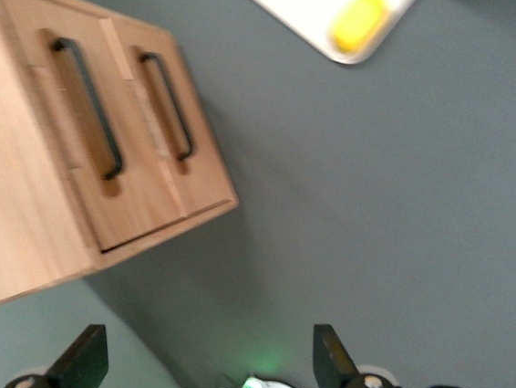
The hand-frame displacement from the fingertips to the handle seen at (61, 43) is 0.179 m to the left, 0.209 m up and 0.264 m forward.
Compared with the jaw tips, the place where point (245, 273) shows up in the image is higher.
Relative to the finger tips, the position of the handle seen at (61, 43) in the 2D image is higher.
